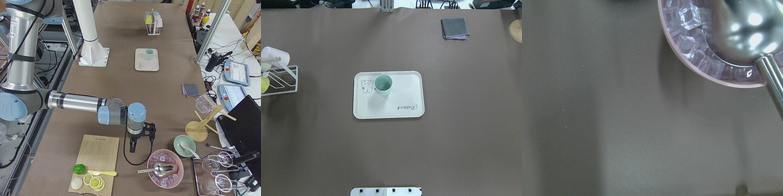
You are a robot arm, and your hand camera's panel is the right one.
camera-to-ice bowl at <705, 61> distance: 23.9 cm
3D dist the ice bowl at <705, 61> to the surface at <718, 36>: 3.3 cm
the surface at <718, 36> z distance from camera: 22.2 cm
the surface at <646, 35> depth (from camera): 29.6 cm
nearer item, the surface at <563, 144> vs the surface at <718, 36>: The surface at <718, 36>
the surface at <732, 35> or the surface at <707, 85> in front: The surface at <732, 35>
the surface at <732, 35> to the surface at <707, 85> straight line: 10.7 cm
